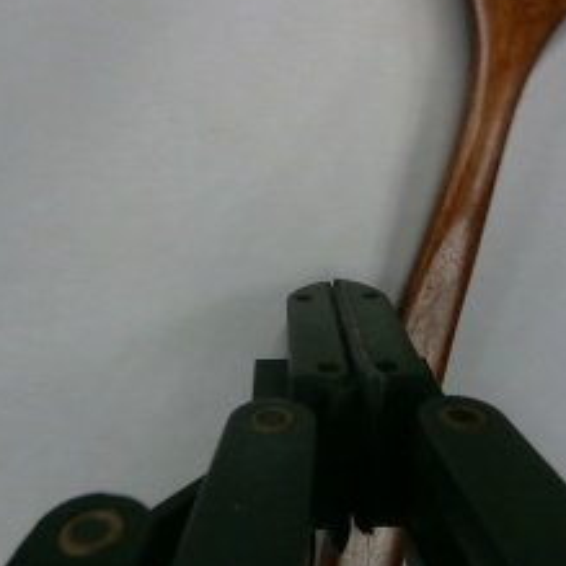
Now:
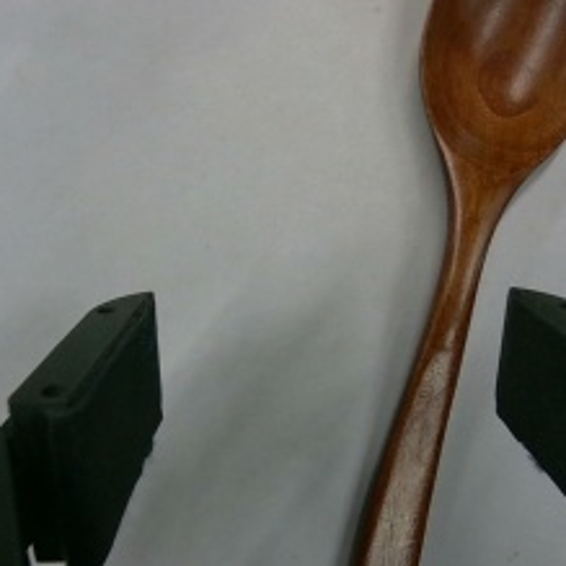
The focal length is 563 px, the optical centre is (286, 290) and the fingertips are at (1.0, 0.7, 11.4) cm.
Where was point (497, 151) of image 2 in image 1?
out of view
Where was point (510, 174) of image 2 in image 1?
[550, 7]
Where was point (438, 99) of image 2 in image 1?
out of view
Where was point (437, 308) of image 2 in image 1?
[453, 175]
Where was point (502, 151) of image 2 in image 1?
out of view
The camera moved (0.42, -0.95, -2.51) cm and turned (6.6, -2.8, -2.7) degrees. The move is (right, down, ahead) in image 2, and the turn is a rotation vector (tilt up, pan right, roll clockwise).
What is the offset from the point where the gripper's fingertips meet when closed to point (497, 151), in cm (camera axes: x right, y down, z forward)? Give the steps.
Same point in image 1: out of view, so can't triangulate
Depth ≈ 13.1 cm
Right of the camera = (x - centre x) × depth / focal length = (497 - 286) × 13.1 / 563 = 4.9 cm
Down from the camera = (y - centre y) × depth / focal length = (151 - 290) × 13.1 / 563 = -3.2 cm
Offset = (right, down, depth) - fingertips = (4.9, -3.2, 13.1) - (1.0, 0.7, 11.4) = (3.9, -3.9, 1.7) cm
If I closed now, would that point be between the fingertips? no
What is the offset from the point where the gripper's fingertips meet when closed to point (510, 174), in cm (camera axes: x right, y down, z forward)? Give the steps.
Same point in image 1: (550, 7)
Lens distortion: small
Corrected for the turn = (550, 7) rotated by (-6.6, 2.8, 2.7) degrees = (582, 91)
Disparity in y = 91 - 174 = -83 px
Pixels from centre = 91 - 290 = -199 px
Depth = (focal length × move down - pixels from centre × move ahead) / disparity = (563 × (-0.95) - (-199) × (-2.51)) / (-83) = (-534.85 - 499.49) / (-83) = -1034.34 / (-83) = 12.5 cm
Right of the camera = (x - centre x) × depth / focal length = (510 - 286) × 12.5 / 563 = 5.0 cm
Down from the camera = (y - centre y) × depth / focal length = (174 - 290) × 12.5 / 563 = -2.6 cm
Offset = (right, down, depth) - fingertips = (5.0, -2.6, 12.5) - (1.0, 0.7, 11.4) = (4.0, -3.3, 1.1) cm
If I closed now, would that point be between the fingertips? no
